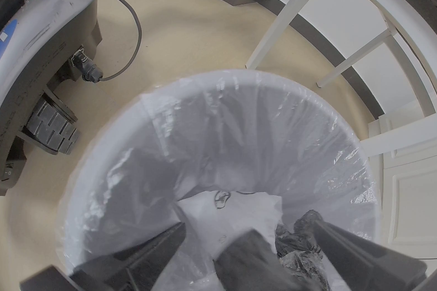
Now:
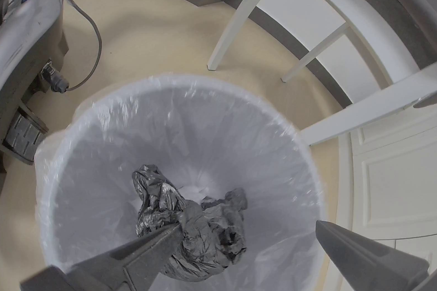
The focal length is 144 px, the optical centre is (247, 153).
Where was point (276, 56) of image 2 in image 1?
[311, 60]
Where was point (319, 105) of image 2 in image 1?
[352, 112]
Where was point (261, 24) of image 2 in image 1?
[296, 27]
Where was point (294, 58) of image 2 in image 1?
[329, 64]
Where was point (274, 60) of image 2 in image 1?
[310, 65]
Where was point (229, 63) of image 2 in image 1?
[267, 65]
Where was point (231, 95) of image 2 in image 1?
[310, 101]
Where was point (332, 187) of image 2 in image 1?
hidden
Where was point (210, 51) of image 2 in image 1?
[248, 51]
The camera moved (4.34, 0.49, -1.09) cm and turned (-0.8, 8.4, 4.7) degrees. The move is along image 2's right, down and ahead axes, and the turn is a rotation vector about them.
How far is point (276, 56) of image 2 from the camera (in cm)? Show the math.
Same point in image 1: (311, 60)
Lens distortion: too large to triangulate
Depth by eye ≈ 69.7 cm
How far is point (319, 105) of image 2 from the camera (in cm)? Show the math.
Same point in image 1: (352, 112)
Lens distortion: too large to triangulate
Depth by eye ≈ 77.8 cm
